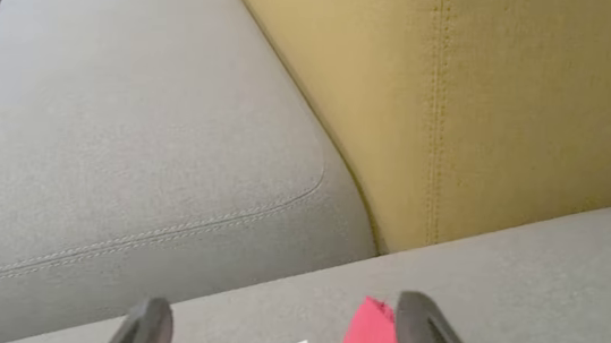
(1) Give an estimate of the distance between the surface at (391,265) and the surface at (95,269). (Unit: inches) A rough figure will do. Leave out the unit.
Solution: 10
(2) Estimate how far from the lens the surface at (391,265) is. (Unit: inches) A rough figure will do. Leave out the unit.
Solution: 14
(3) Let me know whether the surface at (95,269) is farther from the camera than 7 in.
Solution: Yes.
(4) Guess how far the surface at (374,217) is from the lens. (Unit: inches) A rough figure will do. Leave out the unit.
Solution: 21
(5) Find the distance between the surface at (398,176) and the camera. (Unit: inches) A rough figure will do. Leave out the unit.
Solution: 19
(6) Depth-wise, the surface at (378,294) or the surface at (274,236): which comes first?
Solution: surface at (378,294)
